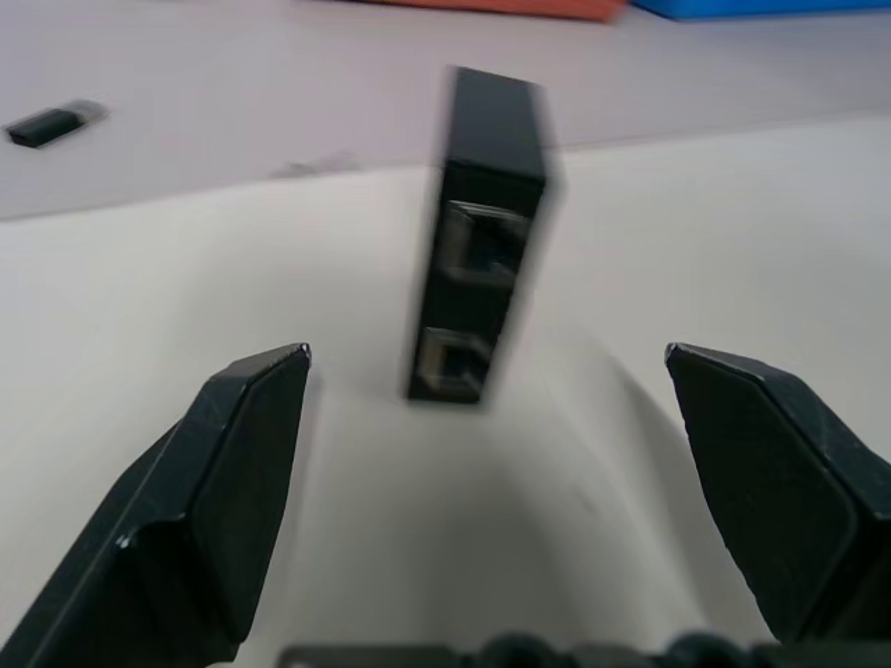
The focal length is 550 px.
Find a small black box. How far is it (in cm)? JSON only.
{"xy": [493, 173], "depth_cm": 7.9}
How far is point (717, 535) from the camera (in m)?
0.098
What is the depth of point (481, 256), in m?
0.089
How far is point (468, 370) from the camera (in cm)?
10.8
